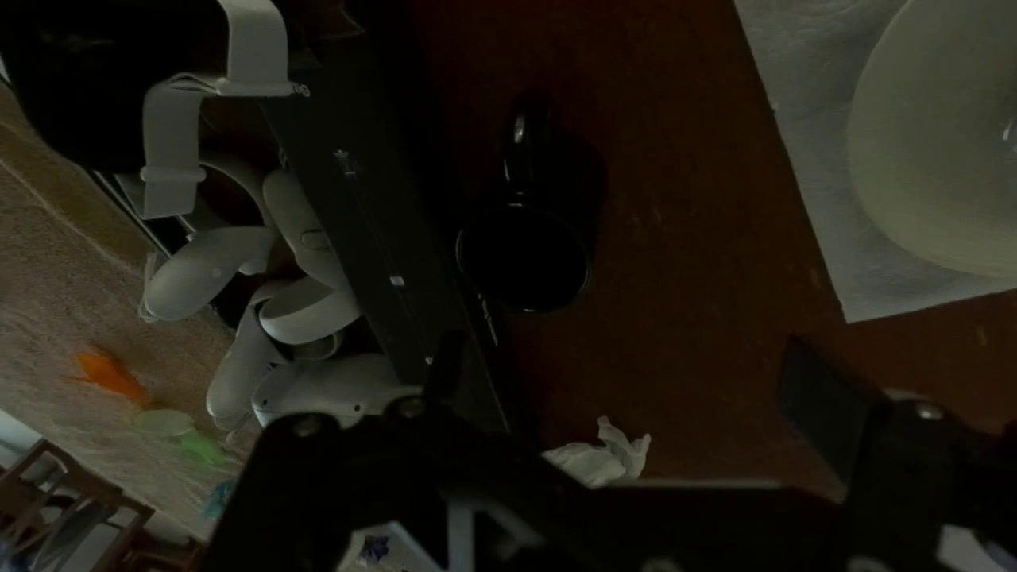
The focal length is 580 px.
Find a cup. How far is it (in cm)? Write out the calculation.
Location: (527, 237)
Endpoints: (503, 304), (575, 136)
Apparent size = sqrt((575 - 503)**2 + (304 - 136)**2) = 183 px
Physical size ~ 12.0 cm
Depth = focal length * physical size / apparent size = 580 * 12.0 / 183 = 38.0 cm
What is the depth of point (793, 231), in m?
0.397
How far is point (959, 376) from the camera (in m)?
0.444
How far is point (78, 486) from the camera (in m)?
3.114
